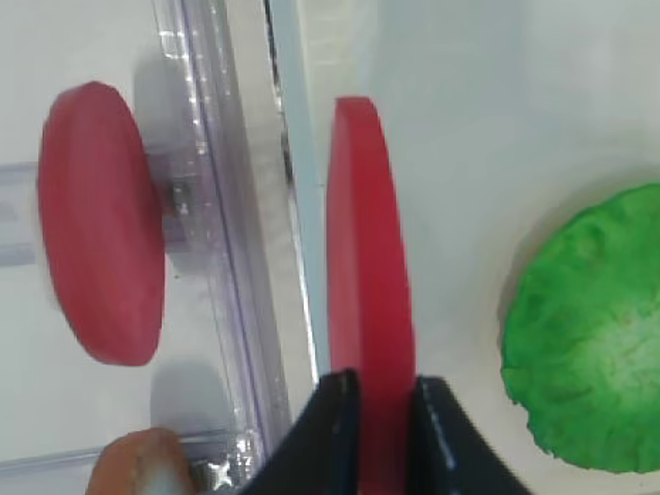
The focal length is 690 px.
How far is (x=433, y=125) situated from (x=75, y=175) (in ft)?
0.401

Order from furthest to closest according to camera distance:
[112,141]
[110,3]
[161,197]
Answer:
[161,197] → [110,3] → [112,141]

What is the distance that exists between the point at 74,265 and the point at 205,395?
12.3cm

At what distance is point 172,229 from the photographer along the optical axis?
0.252 m

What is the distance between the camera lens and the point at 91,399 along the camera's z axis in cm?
27.1

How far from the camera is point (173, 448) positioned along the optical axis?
25.6 cm

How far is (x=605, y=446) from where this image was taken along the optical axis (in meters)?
0.262

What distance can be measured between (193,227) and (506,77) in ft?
0.397

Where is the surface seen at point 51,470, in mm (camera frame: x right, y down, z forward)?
(-107, 86, 280)

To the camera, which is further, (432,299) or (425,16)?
(432,299)

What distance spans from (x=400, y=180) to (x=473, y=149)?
0.028m

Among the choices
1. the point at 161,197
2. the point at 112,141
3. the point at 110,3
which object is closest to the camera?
the point at 112,141

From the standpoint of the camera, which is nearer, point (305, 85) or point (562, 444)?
point (305, 85)

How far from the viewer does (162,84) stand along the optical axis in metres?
0.235

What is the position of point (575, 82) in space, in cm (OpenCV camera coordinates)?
(8.4, -5.7, 23.4)

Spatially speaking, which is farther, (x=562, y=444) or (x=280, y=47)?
(x=562, y=444)

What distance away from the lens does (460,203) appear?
249 mm

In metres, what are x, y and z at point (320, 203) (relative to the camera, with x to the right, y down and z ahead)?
(-0.003, -0.016, 0.249)

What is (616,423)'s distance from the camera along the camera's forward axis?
26.0 cm

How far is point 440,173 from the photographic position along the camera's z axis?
0.246 meters

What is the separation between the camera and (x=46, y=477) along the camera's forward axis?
11.05 inches

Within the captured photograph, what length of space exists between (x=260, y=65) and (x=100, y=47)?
0.051 meters

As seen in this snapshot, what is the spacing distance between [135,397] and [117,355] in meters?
0.096
